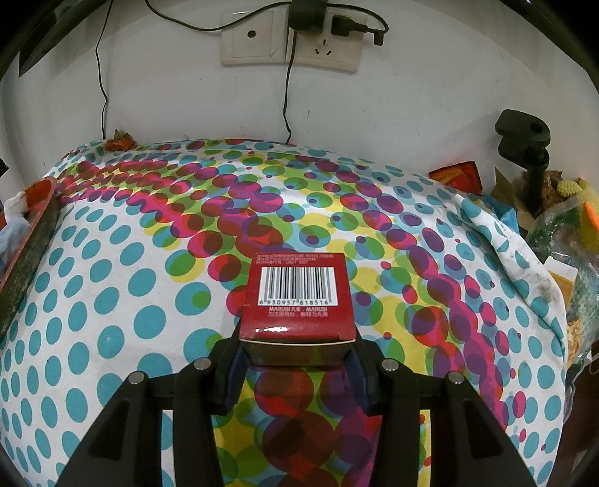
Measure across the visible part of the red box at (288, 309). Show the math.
Physical size ~ 4.3 cm
Edge pixels: (243, 309), (352, 309)
Size in the image = 352 - 243 = 109 px
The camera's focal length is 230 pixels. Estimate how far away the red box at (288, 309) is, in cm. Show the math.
Depth = focal length * physical size / size in the image = 230 * 4.3 / 109 = 9.1 cm
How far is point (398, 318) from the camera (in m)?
0.14
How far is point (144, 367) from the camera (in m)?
0.10
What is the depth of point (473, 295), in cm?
15.1
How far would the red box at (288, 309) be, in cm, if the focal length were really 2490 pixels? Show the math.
Depth = focal length * physical size / size in the image = 2490 * 4.3 / 109 = 98.2 cm
